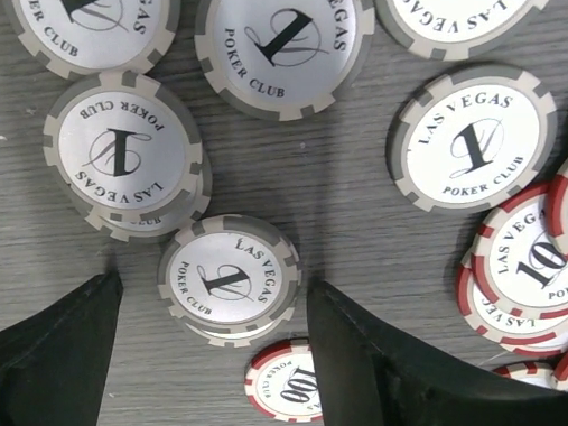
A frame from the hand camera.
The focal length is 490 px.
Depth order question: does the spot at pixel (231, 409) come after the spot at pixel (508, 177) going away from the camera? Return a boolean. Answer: True
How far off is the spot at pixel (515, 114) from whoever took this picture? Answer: Approx. 12.6 cm
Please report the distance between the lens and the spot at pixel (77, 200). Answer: Approx. 12.4 cm
